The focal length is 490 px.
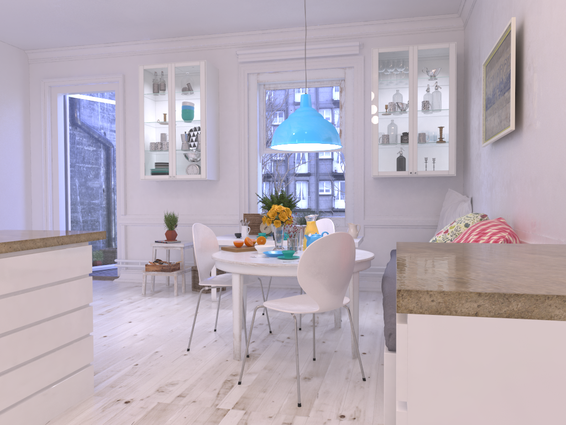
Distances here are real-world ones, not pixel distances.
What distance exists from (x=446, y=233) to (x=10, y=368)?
8.89 feet

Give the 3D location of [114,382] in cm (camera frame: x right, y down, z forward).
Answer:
(-94, 94, 273)

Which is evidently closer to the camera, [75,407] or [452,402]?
[452,402]

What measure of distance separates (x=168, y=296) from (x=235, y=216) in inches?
48.4

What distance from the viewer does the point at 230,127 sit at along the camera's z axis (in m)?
5.77

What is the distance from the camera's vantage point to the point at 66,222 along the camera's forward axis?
6535 millimetres

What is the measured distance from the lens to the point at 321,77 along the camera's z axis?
554 cm

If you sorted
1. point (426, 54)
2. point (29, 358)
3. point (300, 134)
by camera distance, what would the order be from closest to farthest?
point (29, 358) → point (300, 134) → point (426, 54)

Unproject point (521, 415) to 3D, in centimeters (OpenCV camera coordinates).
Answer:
(43, 36, 88)

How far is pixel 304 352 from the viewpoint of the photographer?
3.23m

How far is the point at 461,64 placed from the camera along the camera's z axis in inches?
204

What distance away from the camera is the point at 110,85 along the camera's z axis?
20.2 feet

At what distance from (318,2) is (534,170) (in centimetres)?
306

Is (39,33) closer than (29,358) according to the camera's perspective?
No

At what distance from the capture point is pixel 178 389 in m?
2.61

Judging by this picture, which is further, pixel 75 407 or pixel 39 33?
pixel 39 33

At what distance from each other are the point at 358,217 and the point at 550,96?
3.26m

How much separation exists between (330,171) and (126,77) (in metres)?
4.07

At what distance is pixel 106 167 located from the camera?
701cm

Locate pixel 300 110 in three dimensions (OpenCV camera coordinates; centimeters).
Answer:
(14, -77, 371)

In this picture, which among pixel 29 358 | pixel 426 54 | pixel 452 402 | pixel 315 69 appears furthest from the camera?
pixel 315 69

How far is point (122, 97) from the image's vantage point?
602 centimetres

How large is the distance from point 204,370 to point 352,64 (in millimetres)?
3807
